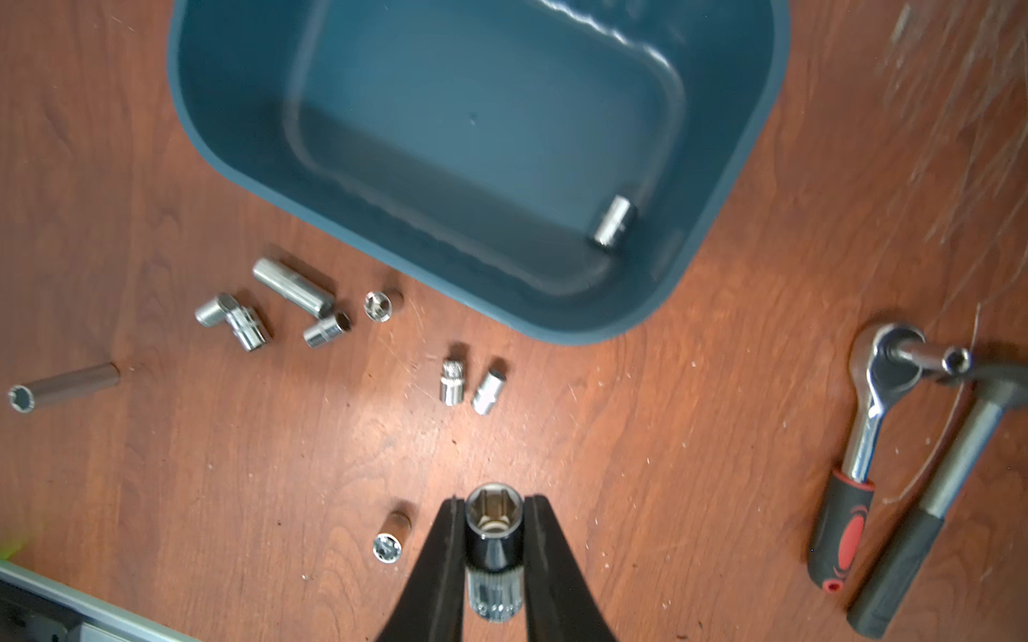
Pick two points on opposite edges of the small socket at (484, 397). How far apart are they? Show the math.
Physical size ≈ 2.8 cm
Opposite edges: (477, 413), (498, 371)
Size in the image = sqrt((498 - 477)^2 + (413 - 371)^2) = 47 px
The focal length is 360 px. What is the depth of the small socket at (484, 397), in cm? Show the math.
Depth = focal length * physical size / size in the image = 360 * 2.8 / 47 = 21.4 cm
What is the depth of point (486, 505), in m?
0.089
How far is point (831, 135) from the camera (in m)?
0.197
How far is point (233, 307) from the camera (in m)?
0.233
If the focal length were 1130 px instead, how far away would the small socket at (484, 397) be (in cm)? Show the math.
Depth = focal length * physical size / size in the image = 1130 * 2.8 / 47 = 67.3 cm
